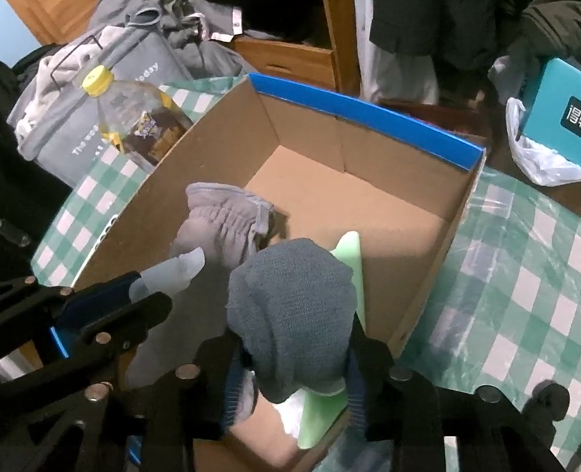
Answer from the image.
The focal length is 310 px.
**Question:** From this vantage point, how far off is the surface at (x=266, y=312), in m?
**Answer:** About 0.098 m.

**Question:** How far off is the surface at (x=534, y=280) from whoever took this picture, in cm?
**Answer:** Roughly 21.7 cm from the viewpoint.

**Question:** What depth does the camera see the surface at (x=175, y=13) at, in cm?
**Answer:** Its depth is about 64.1 cm.

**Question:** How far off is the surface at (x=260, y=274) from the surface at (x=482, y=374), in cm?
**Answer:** My estimate is 22.0 cm.

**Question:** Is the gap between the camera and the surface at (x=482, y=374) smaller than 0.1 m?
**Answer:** No.

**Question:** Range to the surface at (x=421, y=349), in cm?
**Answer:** That's 22.1 cm.

